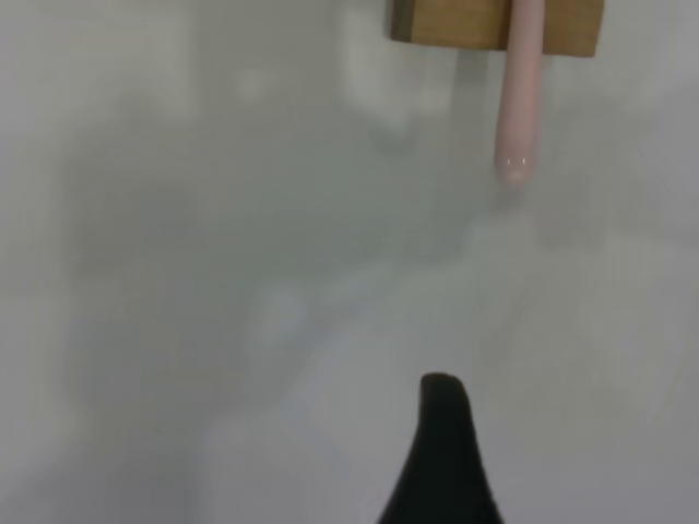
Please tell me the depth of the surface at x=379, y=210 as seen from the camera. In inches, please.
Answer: 10.2 inches
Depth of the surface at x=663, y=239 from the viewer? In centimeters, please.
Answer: 28.2 centimeters
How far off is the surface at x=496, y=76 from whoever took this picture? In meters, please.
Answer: 0.249 meters
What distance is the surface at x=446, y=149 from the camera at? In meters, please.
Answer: 0.255 meters
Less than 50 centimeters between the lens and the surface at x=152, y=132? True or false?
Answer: True
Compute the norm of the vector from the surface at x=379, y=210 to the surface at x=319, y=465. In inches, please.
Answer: 4.6 inches
